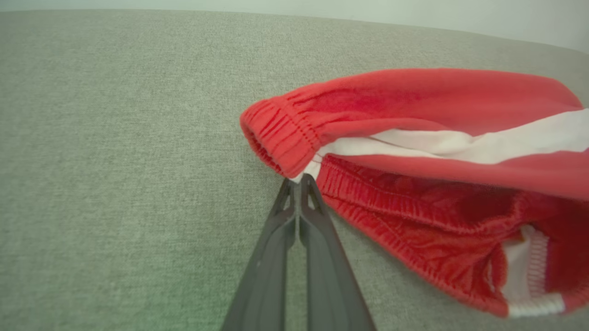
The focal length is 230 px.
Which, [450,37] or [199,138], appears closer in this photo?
[199,138]

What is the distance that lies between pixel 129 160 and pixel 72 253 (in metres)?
0.053

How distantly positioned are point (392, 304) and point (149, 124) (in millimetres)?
171

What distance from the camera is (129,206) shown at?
111 mm

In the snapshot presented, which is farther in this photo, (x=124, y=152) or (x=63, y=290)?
(x=124, y=152)

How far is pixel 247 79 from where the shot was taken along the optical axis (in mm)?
170

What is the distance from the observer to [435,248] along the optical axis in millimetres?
113

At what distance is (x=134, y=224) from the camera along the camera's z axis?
10.7cm

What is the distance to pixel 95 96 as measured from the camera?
14.5cm

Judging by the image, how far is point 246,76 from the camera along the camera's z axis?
17.2cm

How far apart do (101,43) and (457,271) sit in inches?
11.82

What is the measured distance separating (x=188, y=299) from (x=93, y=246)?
53mm

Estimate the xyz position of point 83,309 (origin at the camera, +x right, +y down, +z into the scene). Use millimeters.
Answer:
(-91, 57, 90)

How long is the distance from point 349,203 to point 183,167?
9.4 centimetres

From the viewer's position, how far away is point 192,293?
0.320 feet

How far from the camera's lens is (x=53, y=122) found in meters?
0.131

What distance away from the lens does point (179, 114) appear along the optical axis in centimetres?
14.4

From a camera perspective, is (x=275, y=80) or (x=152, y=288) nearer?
(x=152, y=288)

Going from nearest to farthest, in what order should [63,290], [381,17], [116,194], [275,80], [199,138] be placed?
[63,290] → [116,194] → [199,138] → [275,80] → [381,17]

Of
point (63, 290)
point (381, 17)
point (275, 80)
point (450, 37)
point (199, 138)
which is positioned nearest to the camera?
point (63, 290)

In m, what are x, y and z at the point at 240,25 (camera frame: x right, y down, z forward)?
(-0.056, -0.151, 0.220)

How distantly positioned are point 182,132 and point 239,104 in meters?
0.043

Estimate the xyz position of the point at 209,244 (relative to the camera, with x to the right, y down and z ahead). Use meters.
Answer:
(-0.042, 0.033, 0.108)
